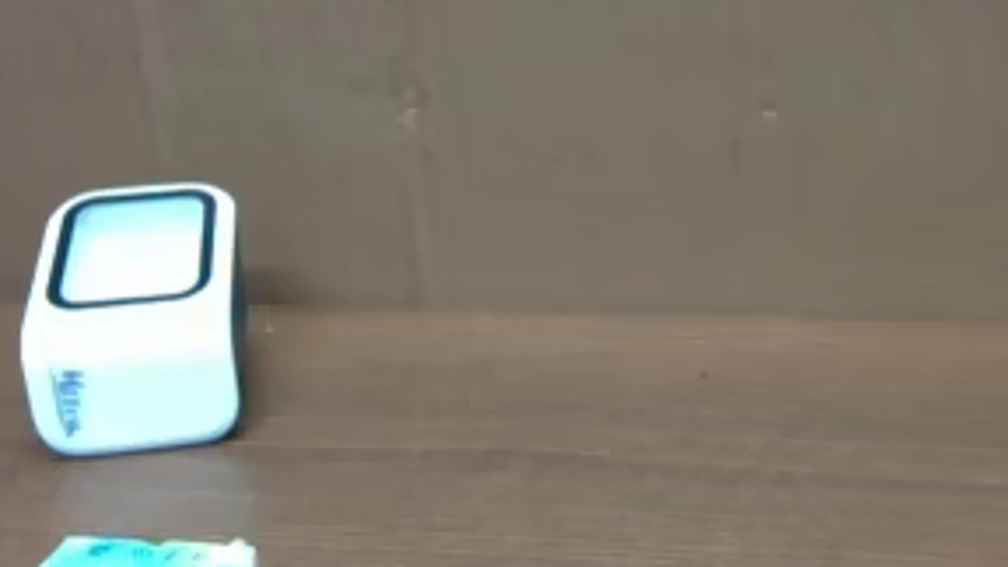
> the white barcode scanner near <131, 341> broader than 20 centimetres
No.
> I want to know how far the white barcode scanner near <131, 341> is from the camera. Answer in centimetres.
49.1 centimetres.
